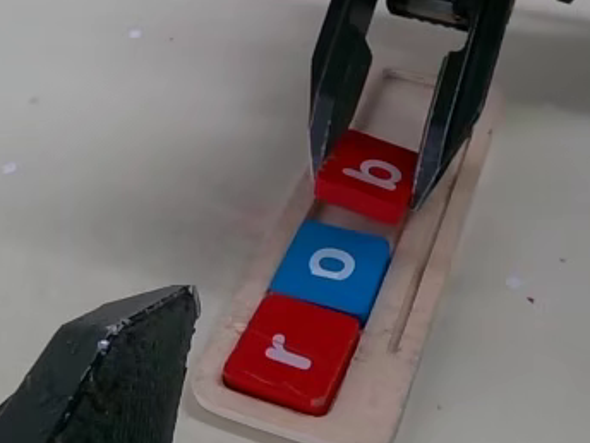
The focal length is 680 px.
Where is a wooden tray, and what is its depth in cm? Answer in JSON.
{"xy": [359, 428], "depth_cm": 17.9}
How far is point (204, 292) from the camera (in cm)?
20.6
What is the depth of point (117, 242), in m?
0.216
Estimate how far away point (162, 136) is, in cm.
24.9
